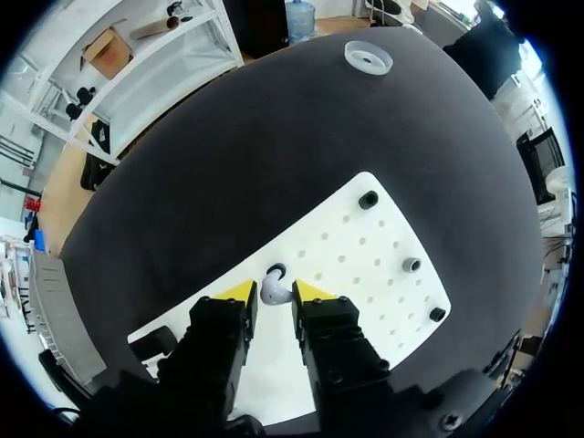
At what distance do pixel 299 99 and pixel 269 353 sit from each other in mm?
220

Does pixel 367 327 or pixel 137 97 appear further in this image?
pixel 137 97

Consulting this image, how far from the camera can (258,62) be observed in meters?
0.17

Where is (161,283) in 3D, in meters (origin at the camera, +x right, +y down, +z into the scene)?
(-0.108, 0.064, 0.144)

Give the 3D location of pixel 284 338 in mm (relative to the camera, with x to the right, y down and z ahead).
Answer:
(2, 93, 120)

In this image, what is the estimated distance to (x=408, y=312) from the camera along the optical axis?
114 mm

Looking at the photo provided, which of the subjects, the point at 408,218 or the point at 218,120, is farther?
the point at 218,120

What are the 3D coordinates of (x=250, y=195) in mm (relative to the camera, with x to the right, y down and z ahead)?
(-24, -13, 148)

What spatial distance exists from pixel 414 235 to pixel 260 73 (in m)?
0.22

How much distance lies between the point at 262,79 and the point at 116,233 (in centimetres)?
23.4

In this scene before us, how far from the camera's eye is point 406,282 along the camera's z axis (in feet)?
0.39

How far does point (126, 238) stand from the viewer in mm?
155

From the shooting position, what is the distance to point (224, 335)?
0.211ft

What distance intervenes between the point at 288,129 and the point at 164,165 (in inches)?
4.91

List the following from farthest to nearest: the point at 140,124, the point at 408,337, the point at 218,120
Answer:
the point at 140,124, the point at 218,120, the point at 408,337

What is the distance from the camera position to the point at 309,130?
153 mm

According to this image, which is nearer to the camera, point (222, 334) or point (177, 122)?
point (222, 334)

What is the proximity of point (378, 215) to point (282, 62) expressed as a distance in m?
0.19

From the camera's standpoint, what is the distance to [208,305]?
0.264 feet

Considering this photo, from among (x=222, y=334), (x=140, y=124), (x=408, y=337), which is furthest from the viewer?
(x=140, y=124)

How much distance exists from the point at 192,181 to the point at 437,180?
22.5 centimetres

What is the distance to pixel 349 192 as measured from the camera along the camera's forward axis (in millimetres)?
134

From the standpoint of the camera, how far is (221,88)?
0.17 meters
